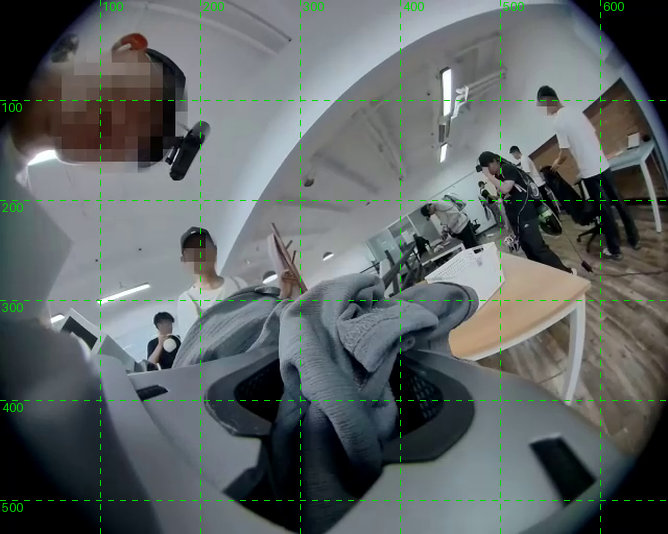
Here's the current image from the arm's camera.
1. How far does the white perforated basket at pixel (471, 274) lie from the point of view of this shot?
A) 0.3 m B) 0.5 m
B)
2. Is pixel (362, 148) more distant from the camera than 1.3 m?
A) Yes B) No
A)
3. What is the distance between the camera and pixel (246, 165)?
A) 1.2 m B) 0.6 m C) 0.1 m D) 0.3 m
A)
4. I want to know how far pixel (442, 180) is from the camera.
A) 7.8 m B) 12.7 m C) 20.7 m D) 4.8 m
D)
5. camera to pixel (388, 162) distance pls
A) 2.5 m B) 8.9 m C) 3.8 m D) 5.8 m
C)
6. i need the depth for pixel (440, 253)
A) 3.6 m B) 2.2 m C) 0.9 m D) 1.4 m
B)
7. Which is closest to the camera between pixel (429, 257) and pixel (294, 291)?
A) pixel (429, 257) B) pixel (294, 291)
B)
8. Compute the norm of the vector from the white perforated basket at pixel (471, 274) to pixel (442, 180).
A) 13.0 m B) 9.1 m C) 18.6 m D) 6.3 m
D)
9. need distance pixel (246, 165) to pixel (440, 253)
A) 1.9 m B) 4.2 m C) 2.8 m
C)
